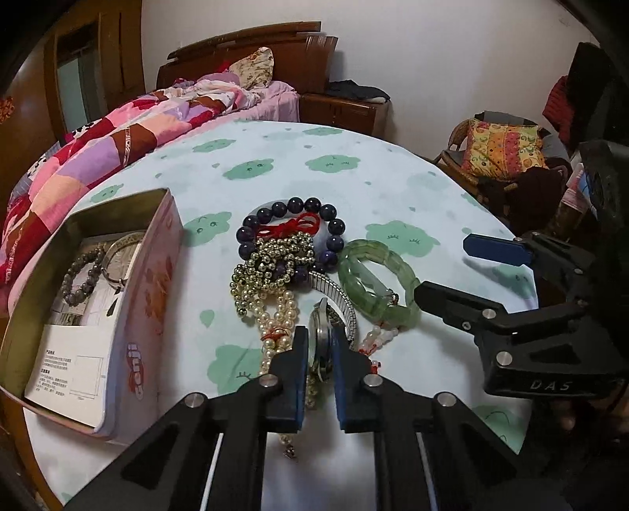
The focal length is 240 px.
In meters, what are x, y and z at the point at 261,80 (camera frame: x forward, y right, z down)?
(1.202, -0.368, -1.262)

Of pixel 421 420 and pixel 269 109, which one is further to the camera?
pixel 269 109

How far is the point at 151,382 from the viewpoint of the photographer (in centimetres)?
10.4

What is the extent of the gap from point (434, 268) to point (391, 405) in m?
0.142

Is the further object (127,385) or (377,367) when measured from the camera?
(377,367)

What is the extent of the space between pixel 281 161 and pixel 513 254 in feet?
0.905

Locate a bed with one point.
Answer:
(118, 130)

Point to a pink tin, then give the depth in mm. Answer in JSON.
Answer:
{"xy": [153, 275], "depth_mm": 134}

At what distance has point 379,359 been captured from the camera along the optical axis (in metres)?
0.134

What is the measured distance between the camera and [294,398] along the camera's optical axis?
0.237ft

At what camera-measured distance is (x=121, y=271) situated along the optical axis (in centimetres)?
16.2

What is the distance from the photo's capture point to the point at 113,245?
17.7 cm

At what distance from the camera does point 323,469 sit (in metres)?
0.090

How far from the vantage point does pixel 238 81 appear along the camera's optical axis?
1182 mm

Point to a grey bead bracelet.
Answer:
(81, 275)

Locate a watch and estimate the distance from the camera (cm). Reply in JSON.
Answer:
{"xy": [320, 338], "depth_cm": 11.3}

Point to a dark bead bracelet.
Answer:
(291,232)

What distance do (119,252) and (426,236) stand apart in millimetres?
293

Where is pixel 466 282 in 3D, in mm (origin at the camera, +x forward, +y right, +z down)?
(167, 119, 9)

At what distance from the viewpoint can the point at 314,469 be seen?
0.090m

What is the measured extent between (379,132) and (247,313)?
166.9cm

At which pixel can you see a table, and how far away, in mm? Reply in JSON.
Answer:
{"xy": [393, 189], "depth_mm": 253}
